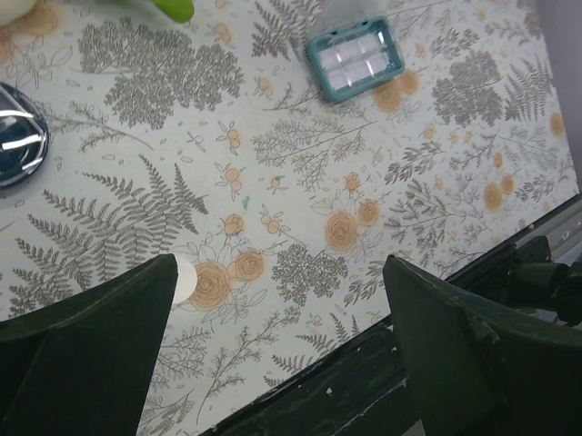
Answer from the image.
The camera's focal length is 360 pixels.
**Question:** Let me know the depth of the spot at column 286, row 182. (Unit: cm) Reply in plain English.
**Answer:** In this image, the depth of the spot at column 286, row 182 is roughly 34.2 cm.

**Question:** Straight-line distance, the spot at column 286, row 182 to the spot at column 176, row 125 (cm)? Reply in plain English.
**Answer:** Measured in 3D, the distance from the spot at column 286, row 182 to the spot at column 176, row 125 is 11.1 cm.

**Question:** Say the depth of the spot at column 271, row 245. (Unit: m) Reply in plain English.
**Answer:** From where the picture was taken, the spot at column 271, row 245 is about 0.332 m away.

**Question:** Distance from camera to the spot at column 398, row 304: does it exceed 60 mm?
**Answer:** Yes

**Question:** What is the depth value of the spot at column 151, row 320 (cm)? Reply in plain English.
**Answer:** The depth of the spot at column 151, row 320 is 12.2 cm.

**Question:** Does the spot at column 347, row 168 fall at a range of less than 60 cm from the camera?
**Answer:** Yes

